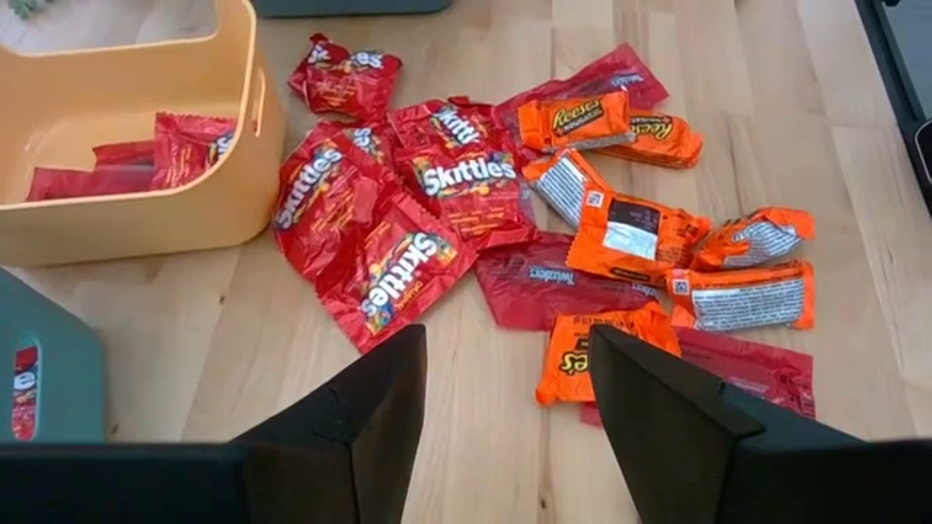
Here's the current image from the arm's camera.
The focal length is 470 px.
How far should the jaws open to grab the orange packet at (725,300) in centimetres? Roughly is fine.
About 3cm
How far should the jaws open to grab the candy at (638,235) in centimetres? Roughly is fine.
About 6cm
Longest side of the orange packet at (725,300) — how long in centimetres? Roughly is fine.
About 7cm
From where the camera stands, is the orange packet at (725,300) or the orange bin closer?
The orange packet
